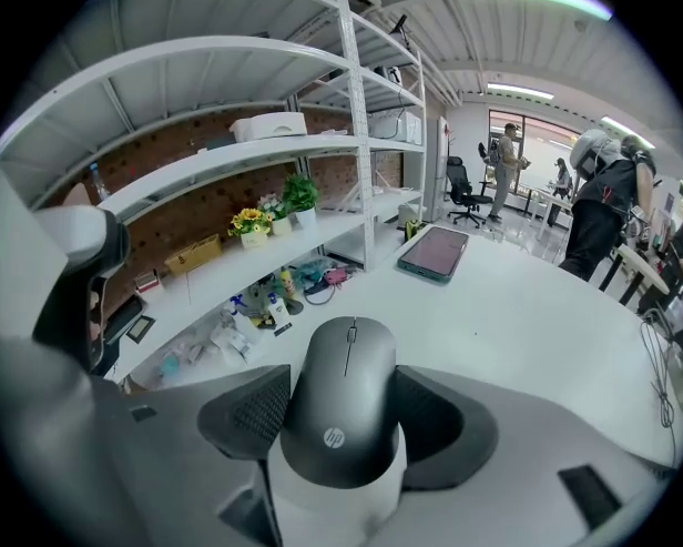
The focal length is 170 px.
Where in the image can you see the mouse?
(344, 397)

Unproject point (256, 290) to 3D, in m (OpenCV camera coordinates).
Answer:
(-0.565, 0.107, 1.049)

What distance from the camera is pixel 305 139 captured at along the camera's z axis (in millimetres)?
563

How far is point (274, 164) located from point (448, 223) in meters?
2.56

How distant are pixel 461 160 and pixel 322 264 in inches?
123.44

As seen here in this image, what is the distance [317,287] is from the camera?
1131 millimetres

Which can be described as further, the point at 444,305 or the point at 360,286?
the point at 360,286

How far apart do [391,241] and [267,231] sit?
3.966ft

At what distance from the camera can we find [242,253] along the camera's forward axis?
0.78m

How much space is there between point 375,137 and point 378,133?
4.2 centimetres

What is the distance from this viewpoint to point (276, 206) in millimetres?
799

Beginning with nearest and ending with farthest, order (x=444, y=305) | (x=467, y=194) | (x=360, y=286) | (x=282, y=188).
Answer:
(x=444, y=305)
(x=360, y=286)
(x=282, y=188)
(x=467, y=194)

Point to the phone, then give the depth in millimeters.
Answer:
(435, 253), 240 millimeters

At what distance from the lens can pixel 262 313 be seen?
0.99 meters

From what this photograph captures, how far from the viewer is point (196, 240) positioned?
908 millimetres

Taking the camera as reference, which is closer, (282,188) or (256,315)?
(256,315)

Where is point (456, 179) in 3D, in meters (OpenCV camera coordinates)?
(1.875, -1.579, 2.265)

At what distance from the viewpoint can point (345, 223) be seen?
0.92 metres

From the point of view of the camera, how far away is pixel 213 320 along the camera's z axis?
103.1 centimetres
